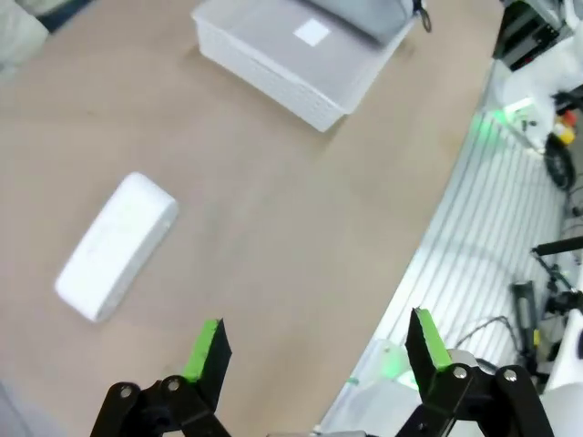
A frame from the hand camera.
Prompt: The box at pixel (117,247) and point (148,366): which one is nearer to the camera?
a) point (148,366)
b) the box at pixel (117,247)
Response: b

Prompt: Along the viewing direction, how far away is point (250,376)?
a) 59.2 cm
b) 107.5 cm
c) 32.6 cm
Response: c

Prompt: how far is the box at pixel (117,247) from point (522,312) in real life
a) 146.4 cm
b) 76.7 cm
Response: b

Prompt: Depth of point (522,312) from the viewer?
a) 59.3 cm
b) 34.1 cm
Response: a

Prompt: From this vantage point, how far off is point (64,319)?
a) 15.5 cm
b) 28.6 cm
c) 4.5 cm
d) 8.4 cm
Response: b

